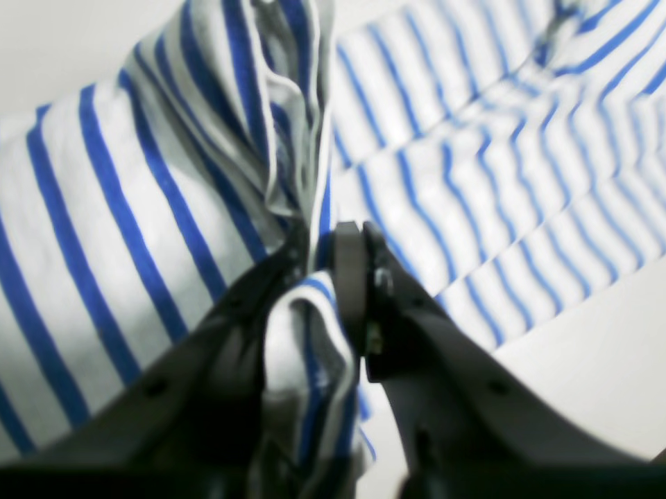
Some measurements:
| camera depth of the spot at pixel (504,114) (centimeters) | 17 |
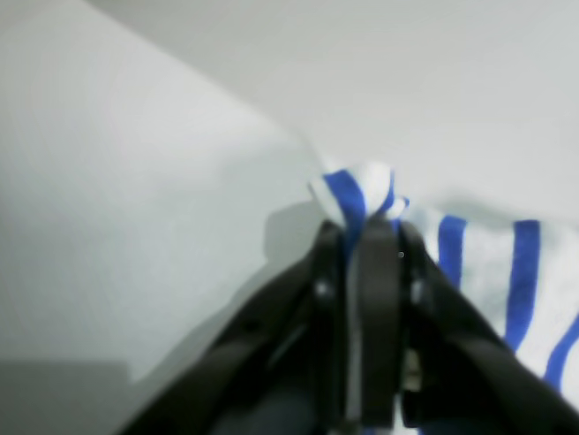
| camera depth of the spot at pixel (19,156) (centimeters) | 15 |
